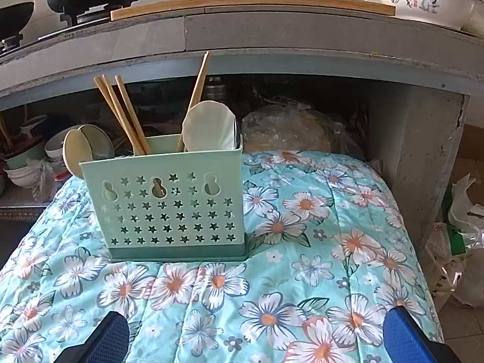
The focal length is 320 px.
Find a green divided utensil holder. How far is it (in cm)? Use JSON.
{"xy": [167, 205], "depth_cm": 34.6}
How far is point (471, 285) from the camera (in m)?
0.81
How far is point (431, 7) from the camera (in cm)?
36.5
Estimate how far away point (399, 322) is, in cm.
9.5
